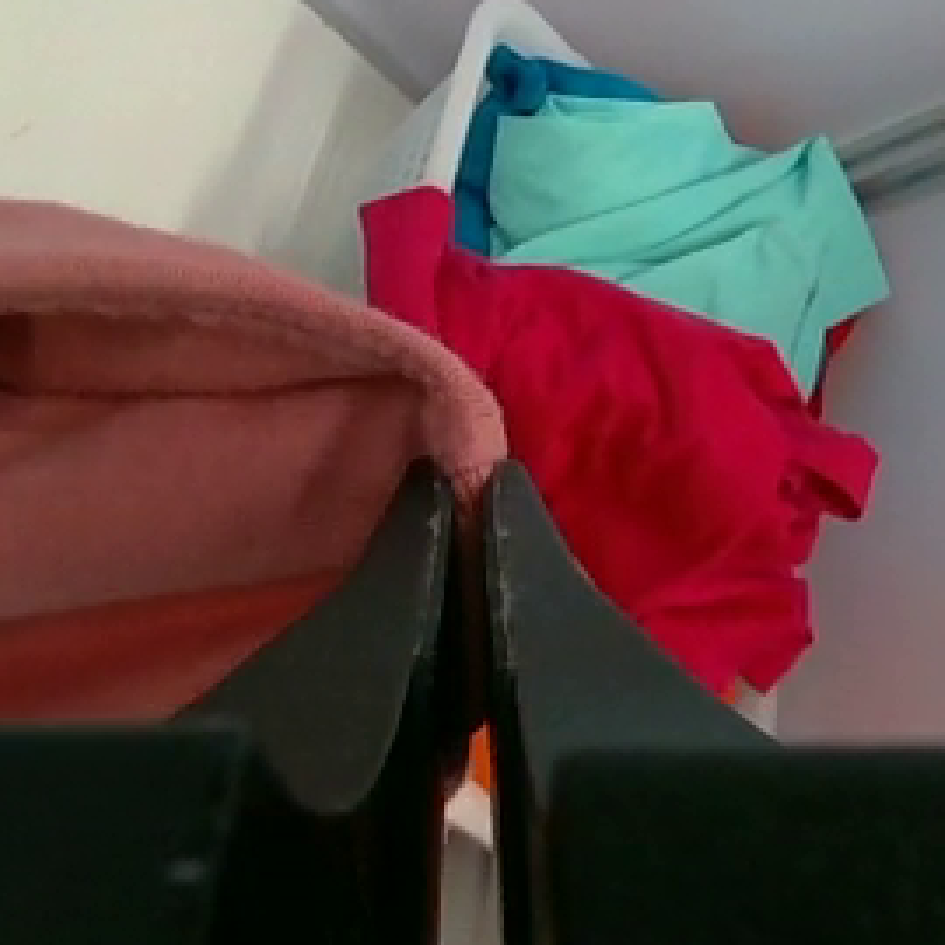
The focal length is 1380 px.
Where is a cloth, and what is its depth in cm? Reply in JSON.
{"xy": [680, 460], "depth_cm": 49.2}
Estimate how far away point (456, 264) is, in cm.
50.6
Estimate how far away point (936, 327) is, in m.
0.667
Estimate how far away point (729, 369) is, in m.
0.508
